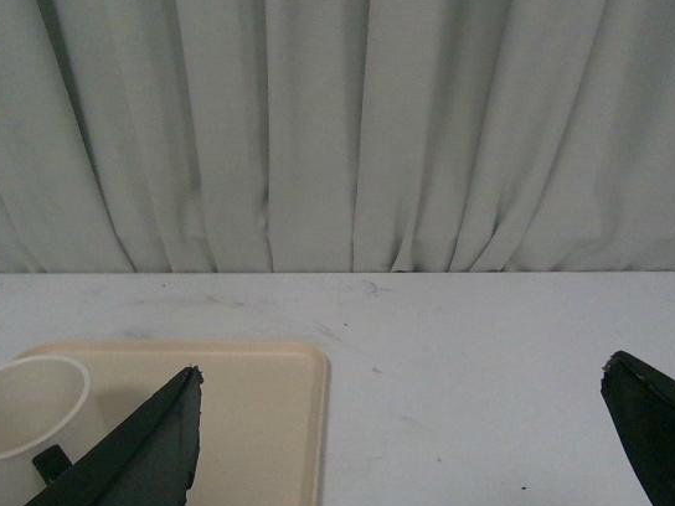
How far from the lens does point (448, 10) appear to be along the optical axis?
443mm

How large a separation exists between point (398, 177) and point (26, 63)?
37.4 cm

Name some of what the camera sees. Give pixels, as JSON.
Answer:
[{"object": "mug", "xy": [8, 433]}]

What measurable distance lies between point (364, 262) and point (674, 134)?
0.358m

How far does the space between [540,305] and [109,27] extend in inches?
20.63

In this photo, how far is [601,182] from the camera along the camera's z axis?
21.29 inches

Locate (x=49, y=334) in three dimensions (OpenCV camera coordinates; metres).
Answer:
(-0.310, 0.087, 0.529)

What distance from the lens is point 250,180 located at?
534 mm

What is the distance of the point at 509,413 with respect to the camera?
428 mm

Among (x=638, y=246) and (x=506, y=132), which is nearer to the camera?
(x=506, y=132)

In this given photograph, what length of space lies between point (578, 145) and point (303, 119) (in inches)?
11.29

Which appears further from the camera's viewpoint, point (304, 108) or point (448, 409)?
point (304, 108)

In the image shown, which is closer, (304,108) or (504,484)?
(504,484)

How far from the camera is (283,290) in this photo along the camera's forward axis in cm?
59.7

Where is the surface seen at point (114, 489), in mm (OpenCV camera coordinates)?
(-31, 33, 68)

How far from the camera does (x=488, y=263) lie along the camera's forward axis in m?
0.612

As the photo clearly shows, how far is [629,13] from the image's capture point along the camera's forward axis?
1.443ft

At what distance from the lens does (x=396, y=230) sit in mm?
576
